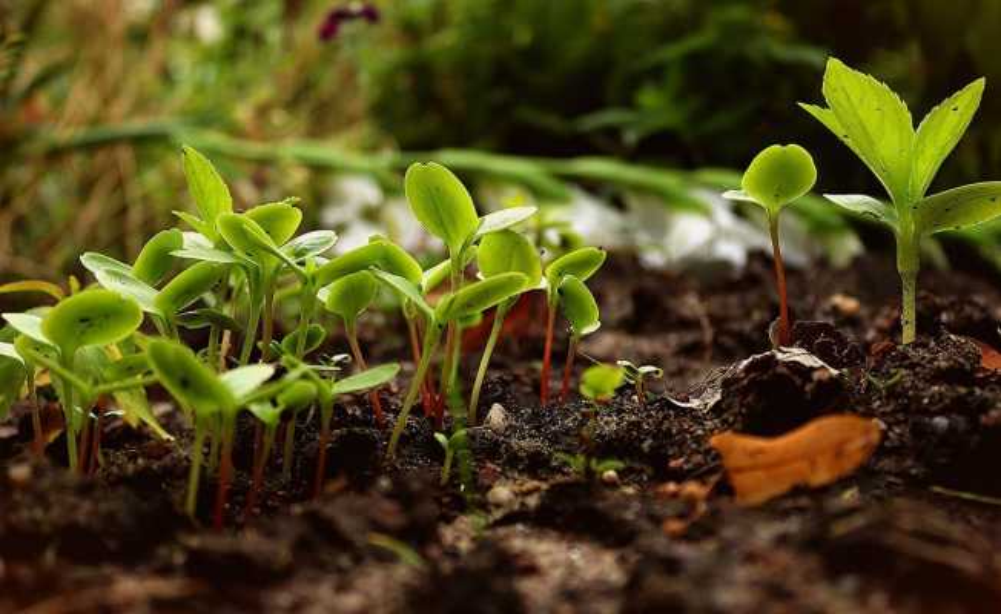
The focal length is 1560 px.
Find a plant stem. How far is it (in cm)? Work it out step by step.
Pixel: (780, 284)
Edge pixels: (773, 215), (786, 344)
Size in pixels = sqrt((786 - 773)^2 + (344 - 215)^2) = 130 px
True size: about 2.6 cm
Distance = focal length * true size / size in pixels = 1560 * 2.6 / 130 = 31.2 cm
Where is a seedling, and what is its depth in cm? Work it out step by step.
Pixel: (774, 195)
Edge pixels: (776, 145), (780, 344)
Size in pixels = sqrt((780 - 776)^2 + (344 - 145)^2) = 199 px
True size: about 3.8 cm
Distance = focal length * true size / size in pixels = 1560 * 3.8 / 199 = 29.8 cm
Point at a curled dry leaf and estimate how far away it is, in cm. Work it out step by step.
Pixel: (796, 456)
Edge pixels: (726, 472), (882, 435)
Size in pixels = sqrt((882 - 726)^2 + (472 - 435)^2) = 160 px
True size: about 2.7 cm
Distance = focal length * true size / size in pixels = 1560 * 2.7 / 160 = 26.3 cm
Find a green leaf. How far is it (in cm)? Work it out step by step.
Pixel: (869, 125)
Edge pixels: (828, 60), (906, 200)
Size in pixels = sqrt((906 - 828)^2 + (200 - 60)^2) = 160 px
True size: about 3.0 cm
Distance = focal length * true size / size in pixels = 1560 * 3.0 / 160 = 29.2 cm
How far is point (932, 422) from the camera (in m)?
0.278
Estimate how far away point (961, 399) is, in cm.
27.9
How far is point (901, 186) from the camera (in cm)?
29.7
